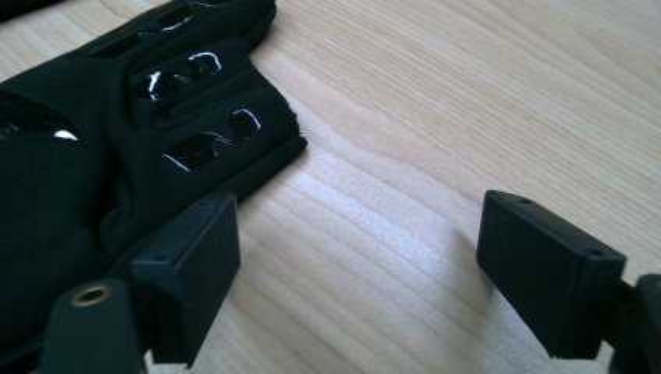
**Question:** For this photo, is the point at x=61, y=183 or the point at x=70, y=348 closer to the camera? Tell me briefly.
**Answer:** That's the point at x=70, y=348.

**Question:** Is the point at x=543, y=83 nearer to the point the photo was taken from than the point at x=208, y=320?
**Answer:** No.

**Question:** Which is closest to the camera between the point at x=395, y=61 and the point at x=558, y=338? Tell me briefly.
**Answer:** Looks like the point at x=558, y=338.

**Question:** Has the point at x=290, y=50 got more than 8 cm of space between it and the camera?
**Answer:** Yes.

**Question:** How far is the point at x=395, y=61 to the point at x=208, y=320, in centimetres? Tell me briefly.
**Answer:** It comes to 12.3 cm.

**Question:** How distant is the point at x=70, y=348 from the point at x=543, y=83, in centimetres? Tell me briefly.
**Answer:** Looks like 16.9 cm.

